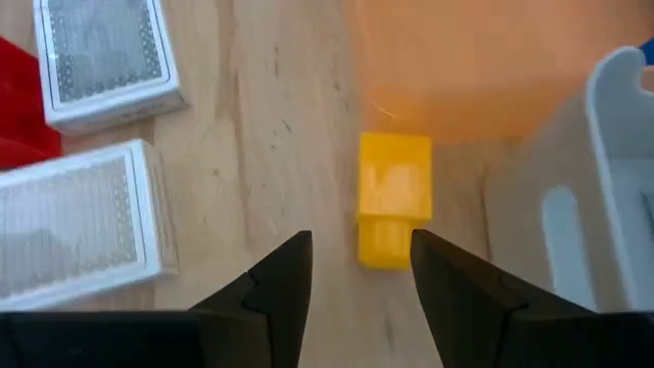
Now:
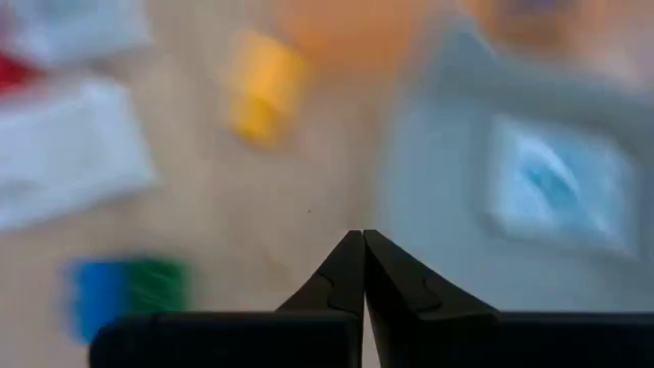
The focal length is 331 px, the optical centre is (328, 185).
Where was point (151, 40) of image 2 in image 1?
[202, 97]
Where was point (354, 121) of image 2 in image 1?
[449, 205]
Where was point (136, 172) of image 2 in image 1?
[156, 262]
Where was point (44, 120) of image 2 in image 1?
[58, 186]
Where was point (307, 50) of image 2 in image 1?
[387, 114]
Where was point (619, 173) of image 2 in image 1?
out of view
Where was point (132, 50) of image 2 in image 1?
[178, 108]
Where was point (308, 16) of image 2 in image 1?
[389, 75]
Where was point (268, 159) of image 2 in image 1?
[332, 252]
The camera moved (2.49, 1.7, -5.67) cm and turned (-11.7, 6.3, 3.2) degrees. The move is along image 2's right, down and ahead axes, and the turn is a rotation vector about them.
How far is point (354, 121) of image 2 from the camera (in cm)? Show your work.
In image 1: (449, 205)
Lens distortion: small
Without the rotation = (449, 205) rotated by (11.7, -6.3, -3.2) degrees = (409, 132)
Disparity in x = 409 - 354 = 55 px
Pixels from centre = 409 - 328 = 81 px
Depth = (focal length · move right - pixels from centre · move ahead) / disparity = (331 · 2.49 - 81 · (-5.67)) / 55 = (824.19 - (-459.27)) / 55 = 1283.46 / 55 = 23.3 cm
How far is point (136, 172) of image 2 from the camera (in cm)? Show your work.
In image 1: (156, 262)
Lens distortion: small
Without the rotation = (156, 262) rotated by (11.7, -6.3, -3.2) degrees = (116, 206)
Disparity in y = 206 - 172 = 34 px
Pixels from centre = 206 - 185 = 21 px
Depth = (focal length · move down - pixels from centre · move ahead) / disparity = (331 · 1.7 - 21 · (-5.67)) / 34 = (562.7 - (-119.07)) / 34 = 681.77 / 34 = 20.1 cm
